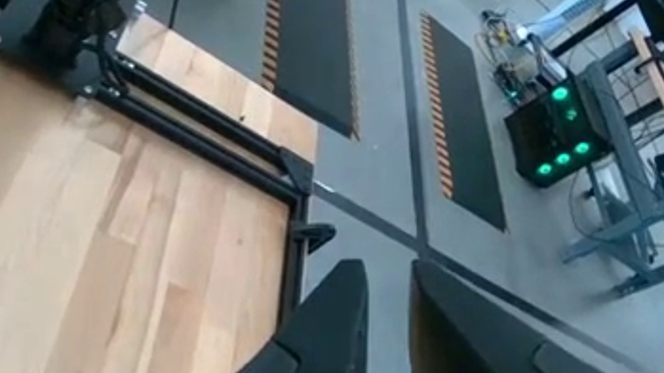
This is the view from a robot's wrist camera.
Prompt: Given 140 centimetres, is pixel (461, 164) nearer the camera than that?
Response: Nope

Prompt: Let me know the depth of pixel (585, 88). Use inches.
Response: 144.5 inches

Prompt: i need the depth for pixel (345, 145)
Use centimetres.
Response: 260.5 centimetres

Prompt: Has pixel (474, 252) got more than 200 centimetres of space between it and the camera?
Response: Yep

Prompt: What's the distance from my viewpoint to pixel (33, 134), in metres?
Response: 0.656 metres

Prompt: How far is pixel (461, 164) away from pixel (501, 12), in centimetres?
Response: 223.8 centimetres

